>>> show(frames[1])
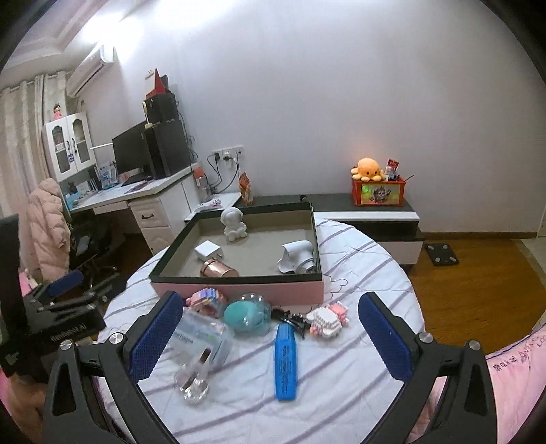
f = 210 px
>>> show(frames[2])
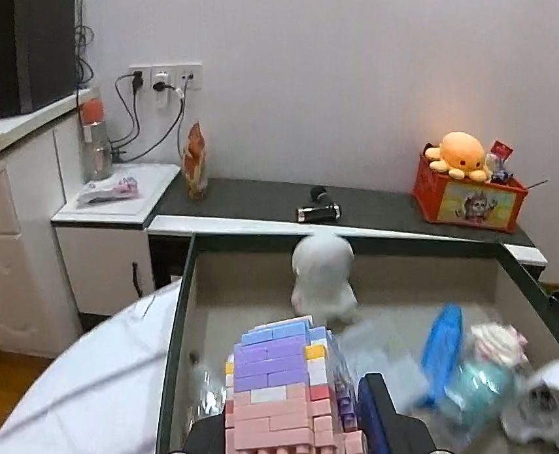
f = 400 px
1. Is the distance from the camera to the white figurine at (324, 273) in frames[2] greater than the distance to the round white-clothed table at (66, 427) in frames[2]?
yes
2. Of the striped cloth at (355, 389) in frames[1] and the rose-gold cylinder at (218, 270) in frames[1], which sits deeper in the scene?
the rose-gold cylinder
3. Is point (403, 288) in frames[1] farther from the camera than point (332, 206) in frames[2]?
no
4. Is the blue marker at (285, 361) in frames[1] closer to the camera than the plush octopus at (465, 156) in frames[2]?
yes
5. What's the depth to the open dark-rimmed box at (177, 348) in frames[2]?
0.221 m
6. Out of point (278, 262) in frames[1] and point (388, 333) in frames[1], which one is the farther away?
point (278, 262) in frames[1]
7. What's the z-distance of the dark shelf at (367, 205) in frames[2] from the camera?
1.240 m
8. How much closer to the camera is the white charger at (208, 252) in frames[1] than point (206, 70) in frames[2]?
0.799 m
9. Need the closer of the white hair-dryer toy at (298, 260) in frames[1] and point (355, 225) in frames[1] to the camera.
the white hair-dryer toy at (298, 260) in frames[1]
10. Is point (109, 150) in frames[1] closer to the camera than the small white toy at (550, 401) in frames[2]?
no
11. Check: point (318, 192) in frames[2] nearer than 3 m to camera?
yes
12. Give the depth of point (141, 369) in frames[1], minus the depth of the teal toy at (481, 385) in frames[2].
-0.140 m
